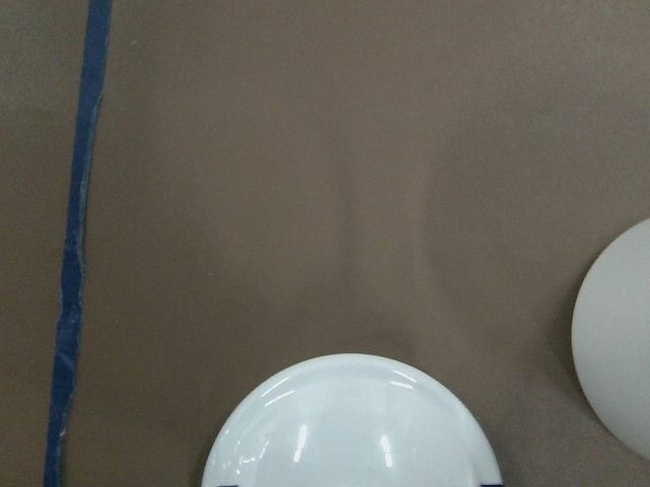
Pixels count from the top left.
The lid @ (350,425) is at a depth of 169 mm.
Measured point to point, the surface at (145,384) and the lid @ (350,425) are 80 mm apart.
The surface at (344,111) appears at a camera distance of 187 mm.
